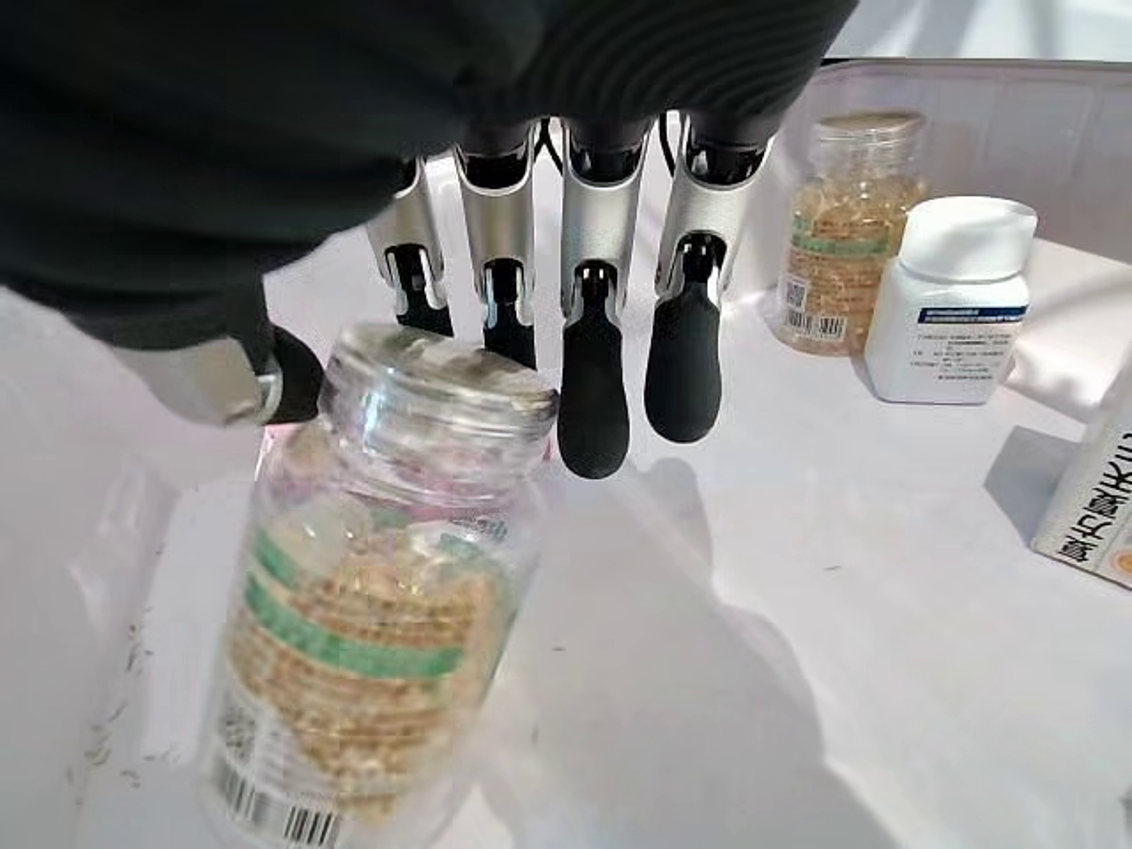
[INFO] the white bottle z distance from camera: 18.9 centimetres
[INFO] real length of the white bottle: 7.4 centimetres
